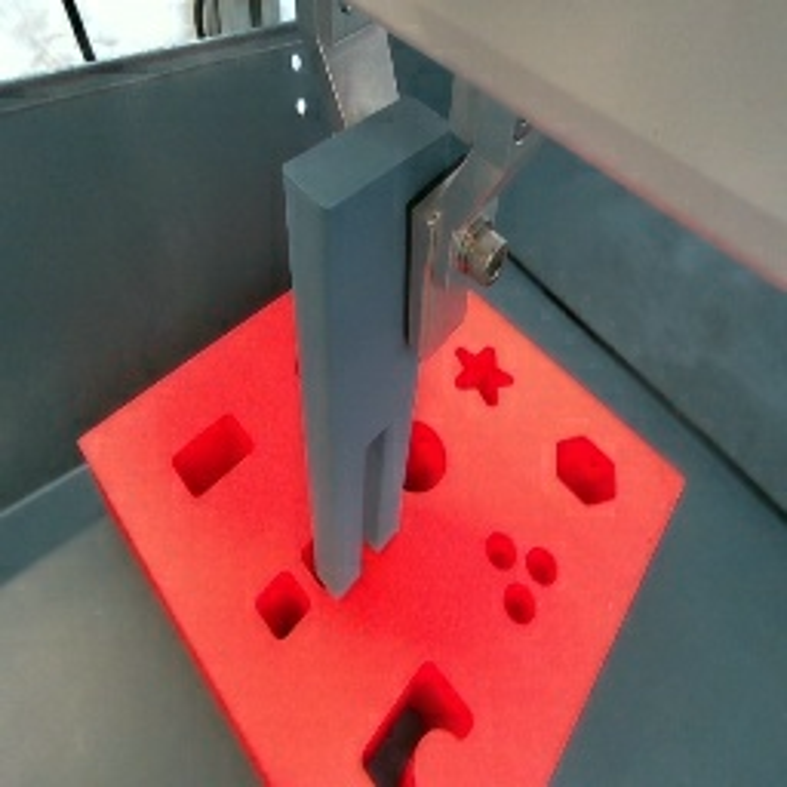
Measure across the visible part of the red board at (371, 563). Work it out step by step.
True size ≈ 24.0 cm
Edges: (197, 663), (620, 423)
Size in the image = √((620 - 197)² + (663 - 423)²) = 486 px
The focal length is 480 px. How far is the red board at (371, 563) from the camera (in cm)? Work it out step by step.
Depth = focal length × true size / size in the image = 480 × 24.0 / 486 = 23.7 cm
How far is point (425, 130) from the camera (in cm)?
11.9
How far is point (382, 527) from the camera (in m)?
0.209
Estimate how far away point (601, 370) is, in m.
0.377
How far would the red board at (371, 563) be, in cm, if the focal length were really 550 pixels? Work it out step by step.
Depth = focal length × true size / size in the image = 550 × 24.0 / 486 = 27.2 cm
